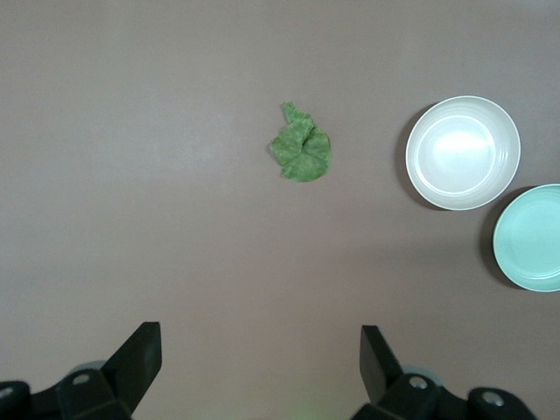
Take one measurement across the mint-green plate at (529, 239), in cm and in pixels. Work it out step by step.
Actual span ~ 18.1 cm
Opposite edges: (525, 192), (525, 289)
Apparent span = 289 - 192 = 97 px
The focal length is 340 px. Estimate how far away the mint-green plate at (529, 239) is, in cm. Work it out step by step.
Depth = focal length * actual span / apparent span = 340 * 18.1 / 97 = 63.4 cm
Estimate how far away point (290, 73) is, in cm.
60.3
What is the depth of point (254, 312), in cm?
66.4
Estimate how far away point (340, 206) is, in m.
0.633
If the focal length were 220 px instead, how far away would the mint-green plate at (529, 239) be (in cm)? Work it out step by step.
Depth = focal length * actual span / apparent span = 220 * 18.1 / 97 = 41.1 cm
